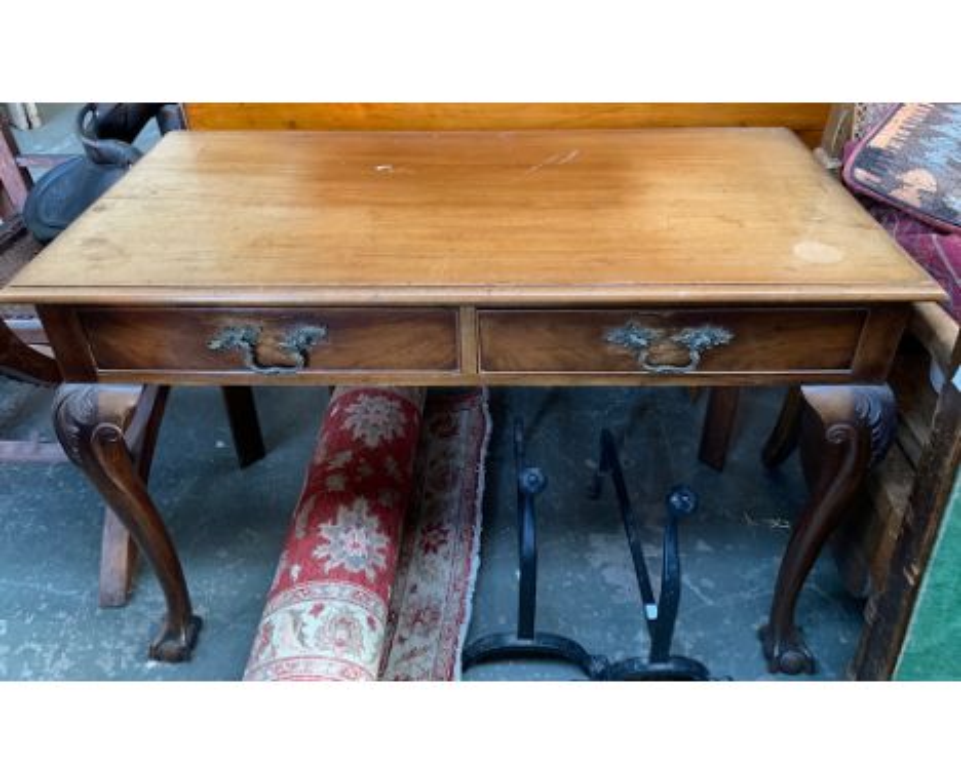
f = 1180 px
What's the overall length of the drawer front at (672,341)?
0.51 meters.
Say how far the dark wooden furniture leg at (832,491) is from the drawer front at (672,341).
0.35 meters.
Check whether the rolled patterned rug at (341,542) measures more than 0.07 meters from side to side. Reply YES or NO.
YES.
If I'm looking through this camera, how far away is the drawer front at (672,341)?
1.58 meters.
